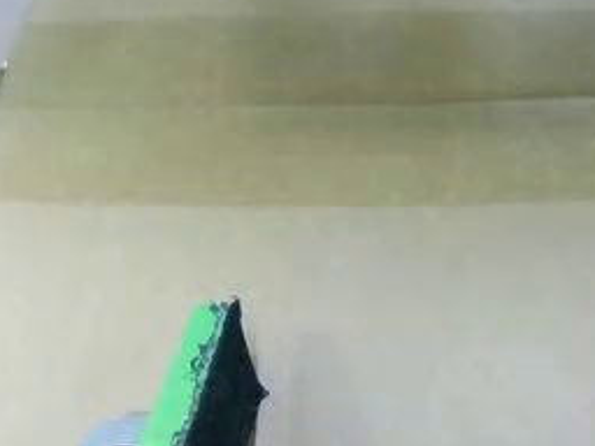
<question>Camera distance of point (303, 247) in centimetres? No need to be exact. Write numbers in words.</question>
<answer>Seventeen centimetres.</answer>
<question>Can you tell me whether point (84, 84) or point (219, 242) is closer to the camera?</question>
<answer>Point (219, 242).</answer>
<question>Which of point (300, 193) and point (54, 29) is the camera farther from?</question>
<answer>Point (54, 29).</answer>
